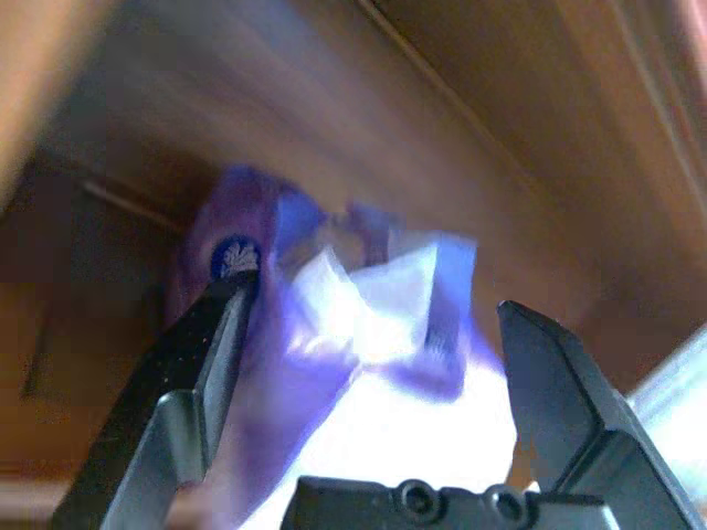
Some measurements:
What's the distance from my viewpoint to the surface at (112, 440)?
I'd estimate 6.5 centimetres.
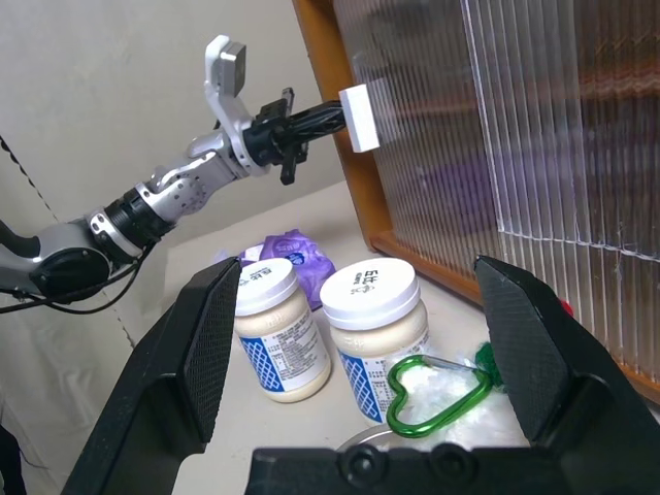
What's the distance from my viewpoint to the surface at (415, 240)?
I'd estimate 38.0 centimetres.
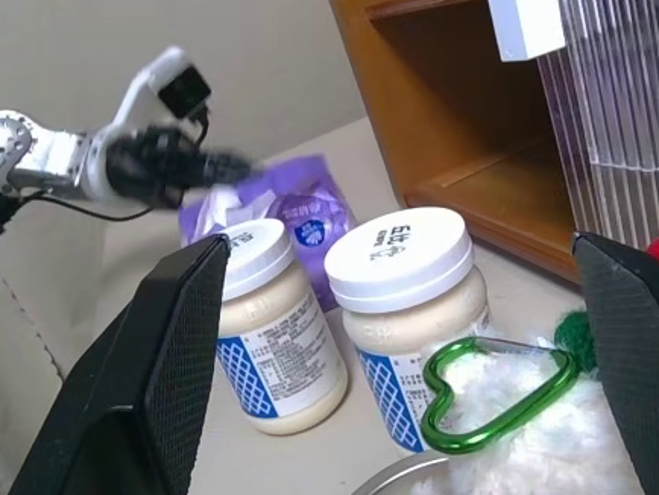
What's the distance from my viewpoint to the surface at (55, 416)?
I'd estimate 6.8 centimetres.
